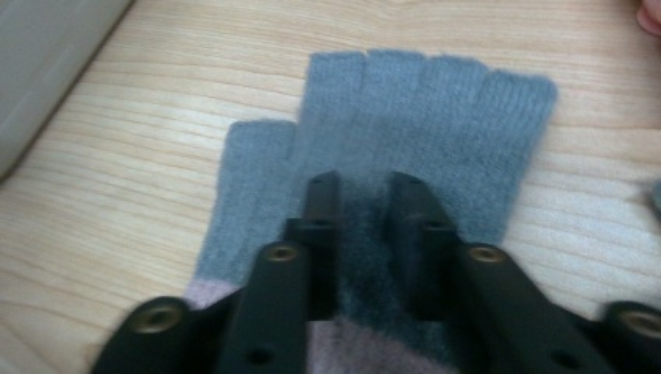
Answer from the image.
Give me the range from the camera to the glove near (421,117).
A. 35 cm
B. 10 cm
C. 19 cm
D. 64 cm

B.

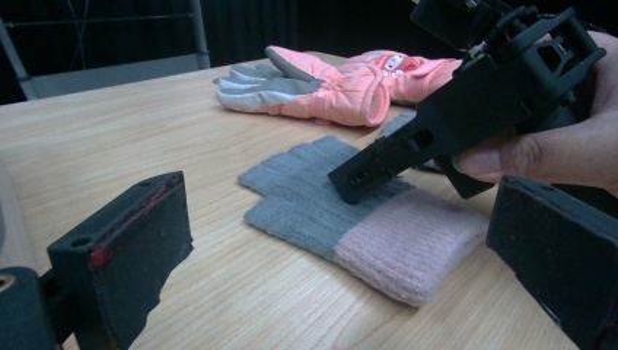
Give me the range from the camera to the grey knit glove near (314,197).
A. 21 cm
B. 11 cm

A.

